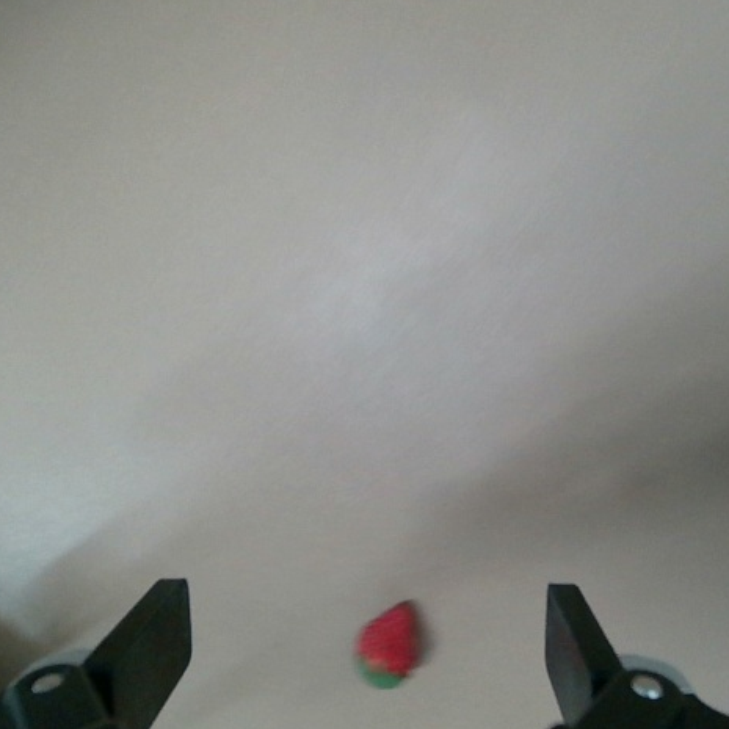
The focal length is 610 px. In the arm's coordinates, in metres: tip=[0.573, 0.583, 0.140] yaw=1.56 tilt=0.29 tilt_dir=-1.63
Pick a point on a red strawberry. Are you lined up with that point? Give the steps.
Red strawberry: pixel (389, 638)
Spot straight below the gripper: (470, 466)
Offset right in the image ≈ -0.040 m
Offset up in the image ≈ -0.091 m
Image right, in the arm's axes = (cos(yaw), sin(yaw)) = (cos(1.56), sin(1.56)) = (0.011, 1.000)
Image up, in the arm's axes = (-sin(yaw), cos(yaw)) = (-1.000, 0.011)
Move = offset right × image right + offset up × image up = -0.040 × (0.011, 1.000) + (-0.091) × (-1.000, 0.011) = (0.091, -0.041) m
Target = tip + move = (0.573, 0.583) + (0.091, -0.041) = (0.664, 0.542) m
Length of the move = √(0.091² + (-0.041)²) = 0.100 m
Lined up (within 0.02 m)? 0.100 ≥ 0.02, so no
